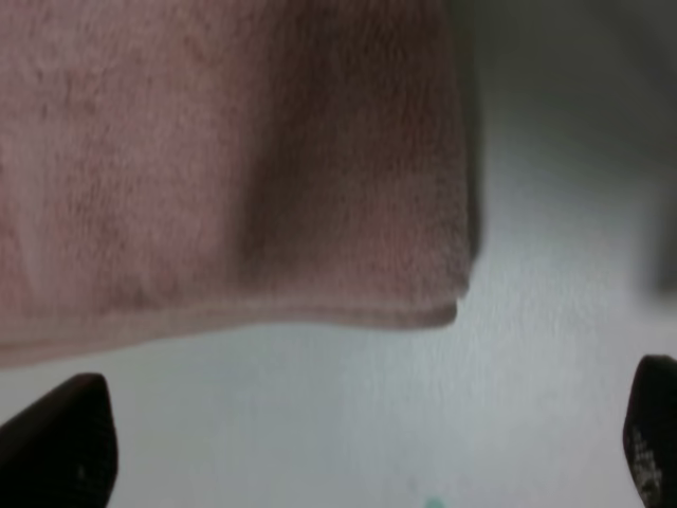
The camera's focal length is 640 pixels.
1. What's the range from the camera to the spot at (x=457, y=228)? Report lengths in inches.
about 5.7 inches
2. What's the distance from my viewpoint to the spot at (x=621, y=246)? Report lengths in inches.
about 5.3 inches
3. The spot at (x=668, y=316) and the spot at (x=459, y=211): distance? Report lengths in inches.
about 1.9 inches
